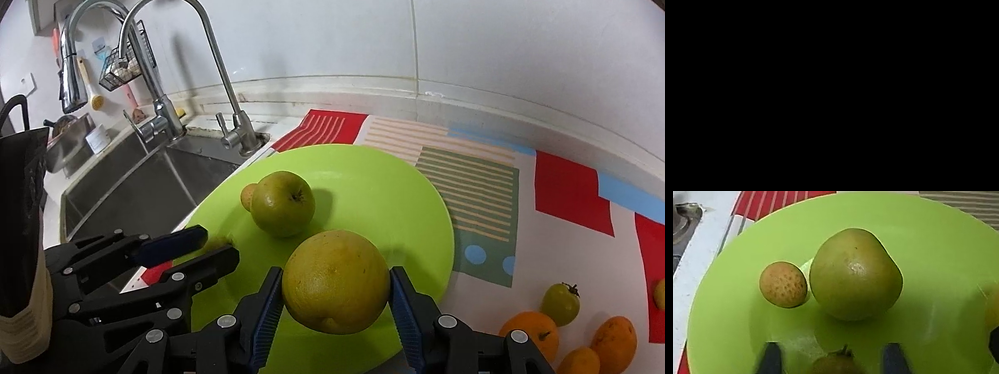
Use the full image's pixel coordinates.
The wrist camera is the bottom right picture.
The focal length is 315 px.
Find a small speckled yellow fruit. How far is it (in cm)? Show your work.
Pixel: (783, 284)
Edge pixels: (775, 262), (790, 307)
Apparent size = √((790 − 775)² + (307 − 262)²) = 47 px
Real size ≈ 2.8 cm
Depth = focal length × real size ÷ apparent size = 315 × 2.8 ÷ 47 = 18.8 cm
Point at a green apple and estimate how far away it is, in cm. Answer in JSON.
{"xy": [854, 274], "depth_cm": 15.3}
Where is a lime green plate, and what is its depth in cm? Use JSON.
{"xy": [939, 241], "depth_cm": 22.1}
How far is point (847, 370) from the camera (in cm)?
13.1
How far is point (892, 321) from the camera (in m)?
0.181
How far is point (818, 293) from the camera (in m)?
0.162
